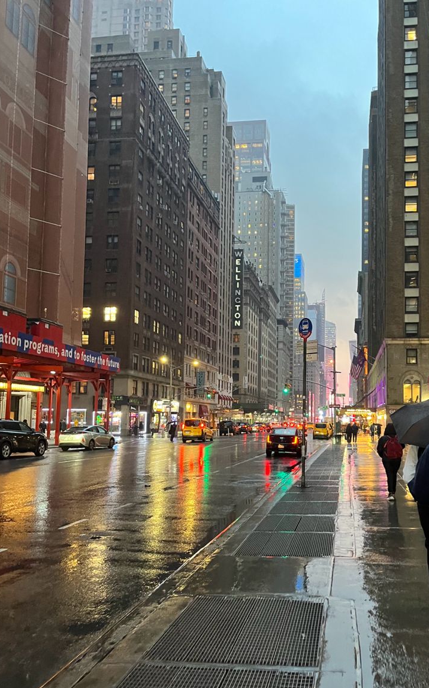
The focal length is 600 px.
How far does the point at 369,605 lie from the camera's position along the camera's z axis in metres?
6.05

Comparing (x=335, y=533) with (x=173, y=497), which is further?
(x=173, y=497)

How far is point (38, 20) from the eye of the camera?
155 feet

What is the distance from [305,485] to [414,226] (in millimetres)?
64025

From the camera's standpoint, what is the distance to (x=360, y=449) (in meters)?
41.4

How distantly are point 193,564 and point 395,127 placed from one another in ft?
252

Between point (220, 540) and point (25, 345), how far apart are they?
25875mm

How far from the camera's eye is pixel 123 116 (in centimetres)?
7569

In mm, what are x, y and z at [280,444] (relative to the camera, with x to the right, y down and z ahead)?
(3431, 5218, 31094)

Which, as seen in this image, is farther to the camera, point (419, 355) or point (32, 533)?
point (419, 355)

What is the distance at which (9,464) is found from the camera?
25.0 m

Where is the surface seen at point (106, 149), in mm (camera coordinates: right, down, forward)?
(-13589, -24463, 75247)

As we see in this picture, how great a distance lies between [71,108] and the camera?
54190mm

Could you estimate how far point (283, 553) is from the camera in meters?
8.58

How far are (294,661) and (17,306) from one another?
41662mm

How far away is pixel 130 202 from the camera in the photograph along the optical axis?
240 ft

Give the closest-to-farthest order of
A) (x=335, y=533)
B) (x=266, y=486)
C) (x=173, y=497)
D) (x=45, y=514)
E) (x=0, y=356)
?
(x=335, y=533)
(x=45, y=514)
(x=173, y=497)
(x=266, y=486)
(x=0, y=356)

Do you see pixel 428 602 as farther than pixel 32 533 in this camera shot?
No

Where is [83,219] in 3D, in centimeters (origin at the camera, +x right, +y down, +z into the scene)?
(-1278, -1216, 5845)

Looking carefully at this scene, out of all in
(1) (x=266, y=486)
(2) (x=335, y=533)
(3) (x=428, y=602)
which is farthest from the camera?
(1) (x=266, y=486)

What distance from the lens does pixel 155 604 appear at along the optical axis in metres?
6.25

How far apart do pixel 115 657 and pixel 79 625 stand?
107cm

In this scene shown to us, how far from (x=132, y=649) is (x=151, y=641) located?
0.73ft
